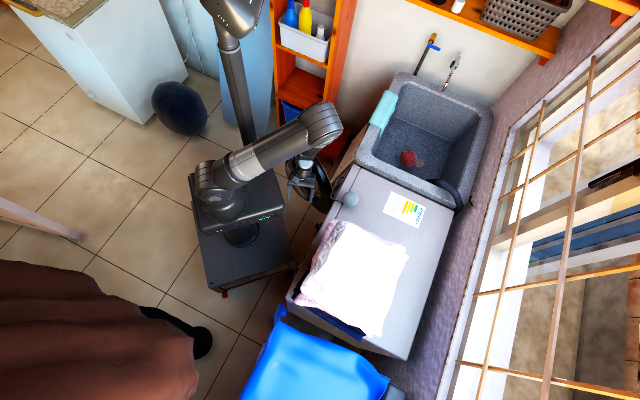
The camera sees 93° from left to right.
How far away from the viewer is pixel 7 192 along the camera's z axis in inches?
76.56

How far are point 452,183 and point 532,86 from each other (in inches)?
18.19

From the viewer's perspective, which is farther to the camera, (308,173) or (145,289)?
(145,289)

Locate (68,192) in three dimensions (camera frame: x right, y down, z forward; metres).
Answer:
(-1.627, -0.049, 1.980)

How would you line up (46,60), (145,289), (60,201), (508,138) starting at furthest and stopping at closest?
(46,60) > (60,201) > (145,289) > (508,138)

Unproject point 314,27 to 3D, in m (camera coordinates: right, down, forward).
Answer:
(-0.028, -0.884, 1.568)

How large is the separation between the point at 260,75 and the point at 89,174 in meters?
1.325

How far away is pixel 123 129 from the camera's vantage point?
219.3cm

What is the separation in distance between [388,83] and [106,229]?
1926 millimetres

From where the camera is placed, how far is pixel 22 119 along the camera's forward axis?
2.152 meters

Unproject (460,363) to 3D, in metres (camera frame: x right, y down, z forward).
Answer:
(0.366, 0.425, 0.796)

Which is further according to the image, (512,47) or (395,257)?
(512,47)

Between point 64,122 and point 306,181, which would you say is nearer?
point 306,181

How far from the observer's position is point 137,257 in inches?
73.29

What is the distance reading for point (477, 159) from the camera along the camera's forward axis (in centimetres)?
131.7

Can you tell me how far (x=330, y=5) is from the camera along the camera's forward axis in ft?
4.915

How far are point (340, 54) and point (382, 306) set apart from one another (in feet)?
4.175

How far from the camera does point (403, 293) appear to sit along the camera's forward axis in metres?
1.085

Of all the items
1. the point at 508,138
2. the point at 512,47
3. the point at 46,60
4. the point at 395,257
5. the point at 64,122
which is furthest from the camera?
the point at 46,60

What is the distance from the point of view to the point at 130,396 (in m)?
0.411

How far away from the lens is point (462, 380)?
795 mm

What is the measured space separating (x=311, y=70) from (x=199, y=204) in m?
1.187

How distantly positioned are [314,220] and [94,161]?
5.077 ft
